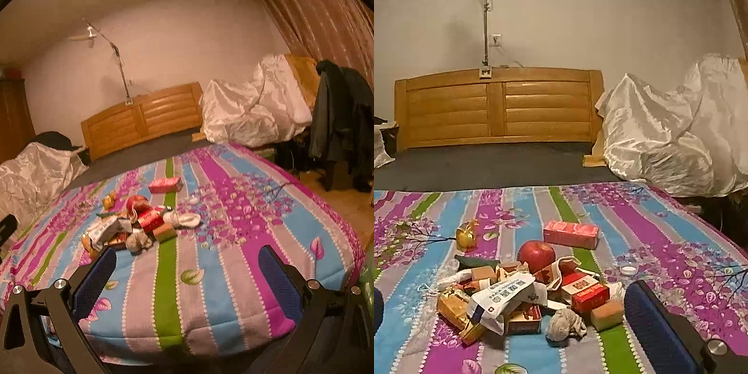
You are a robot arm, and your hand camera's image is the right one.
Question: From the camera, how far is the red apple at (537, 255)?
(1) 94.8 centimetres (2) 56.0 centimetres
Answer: 2

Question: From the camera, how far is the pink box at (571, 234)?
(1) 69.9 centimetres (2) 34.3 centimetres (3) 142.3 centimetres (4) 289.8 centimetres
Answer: 1

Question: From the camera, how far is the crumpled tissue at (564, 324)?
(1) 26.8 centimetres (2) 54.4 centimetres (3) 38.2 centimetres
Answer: 3

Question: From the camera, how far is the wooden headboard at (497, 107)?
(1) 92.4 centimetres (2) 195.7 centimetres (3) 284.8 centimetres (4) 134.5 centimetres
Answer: 2

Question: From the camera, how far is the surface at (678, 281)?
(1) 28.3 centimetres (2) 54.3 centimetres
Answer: 2

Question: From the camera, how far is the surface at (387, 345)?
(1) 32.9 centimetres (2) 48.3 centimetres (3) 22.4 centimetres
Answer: 1

